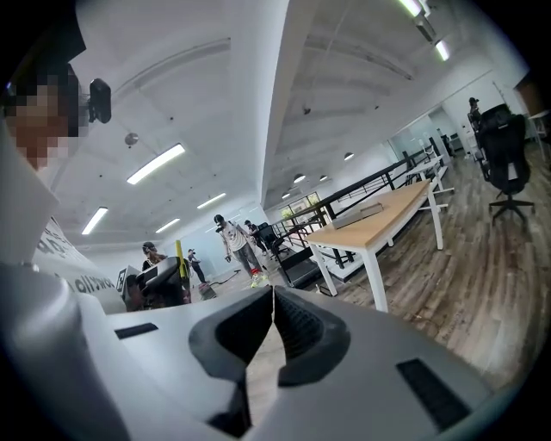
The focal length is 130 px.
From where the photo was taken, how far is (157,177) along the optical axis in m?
2.903

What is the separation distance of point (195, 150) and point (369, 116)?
643.2 cm

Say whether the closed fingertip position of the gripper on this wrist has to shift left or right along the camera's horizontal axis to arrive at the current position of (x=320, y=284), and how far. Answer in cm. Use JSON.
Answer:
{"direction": "right", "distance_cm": 62.1}

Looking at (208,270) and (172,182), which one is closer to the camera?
(172,182)

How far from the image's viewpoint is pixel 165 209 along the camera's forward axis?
15.109 ft

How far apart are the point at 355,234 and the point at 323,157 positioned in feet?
23.479

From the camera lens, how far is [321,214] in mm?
1528

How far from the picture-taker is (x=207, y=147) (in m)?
3.073

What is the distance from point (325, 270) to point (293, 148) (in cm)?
510.0

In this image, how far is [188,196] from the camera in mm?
4838

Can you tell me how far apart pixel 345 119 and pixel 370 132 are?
1576 mm

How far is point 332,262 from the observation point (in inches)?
71.01

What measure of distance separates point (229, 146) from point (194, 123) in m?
1.391

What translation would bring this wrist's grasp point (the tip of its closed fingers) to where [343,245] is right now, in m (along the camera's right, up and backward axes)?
(0.419, -0.086, -0.613)

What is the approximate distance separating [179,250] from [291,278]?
1.752m

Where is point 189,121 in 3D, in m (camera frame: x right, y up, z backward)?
(-1.756, 2.116, -2.003)

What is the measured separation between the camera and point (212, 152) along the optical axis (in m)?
3.323

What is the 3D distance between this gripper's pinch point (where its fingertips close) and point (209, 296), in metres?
3.574

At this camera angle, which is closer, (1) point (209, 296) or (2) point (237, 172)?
(1) point (209, 296)

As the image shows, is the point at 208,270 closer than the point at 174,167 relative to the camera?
No

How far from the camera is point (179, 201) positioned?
4.744m

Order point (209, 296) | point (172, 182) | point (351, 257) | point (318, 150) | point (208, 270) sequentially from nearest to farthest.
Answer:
1. point (351, 257)
2. point (209, 296)
3. point (172, 182)
4. point (208, 270)
5. point (318, 150)

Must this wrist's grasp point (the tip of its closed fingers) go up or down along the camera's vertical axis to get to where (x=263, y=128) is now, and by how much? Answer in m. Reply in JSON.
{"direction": "up", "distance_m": 1.421}

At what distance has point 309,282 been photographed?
1659 mm

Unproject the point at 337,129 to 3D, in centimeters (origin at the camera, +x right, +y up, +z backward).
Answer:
(268.0, 398.2, -453.8)

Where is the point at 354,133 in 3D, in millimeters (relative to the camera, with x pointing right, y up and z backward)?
(3845, 4275, -4952)

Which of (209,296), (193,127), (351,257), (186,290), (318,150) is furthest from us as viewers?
(318,150)
